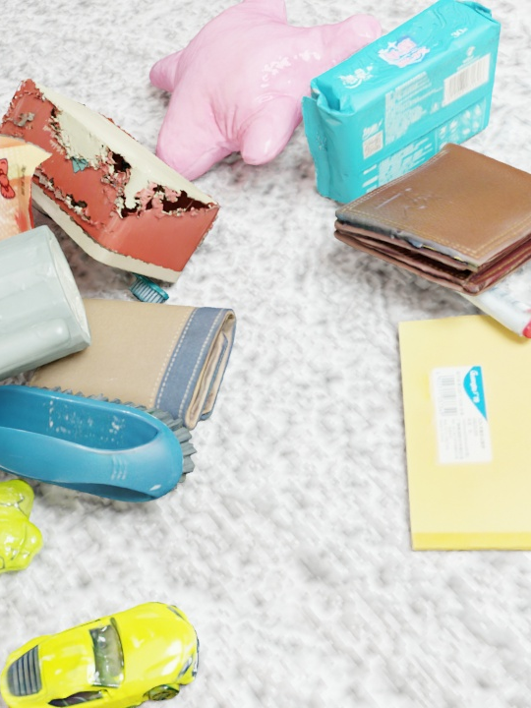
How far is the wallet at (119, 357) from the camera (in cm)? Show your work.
Edge pixels: (36, 370), (209, 417)
Physical size ≈ 11.3 cm
Size in pixels = √((209 − 36)² + (417 − 370)²) = 179 px
Focal length ≈ 900 px
Distance from the camera = focal length × physical size / size in pixels = 900 × 11.3 / 179 = 56.8 cm
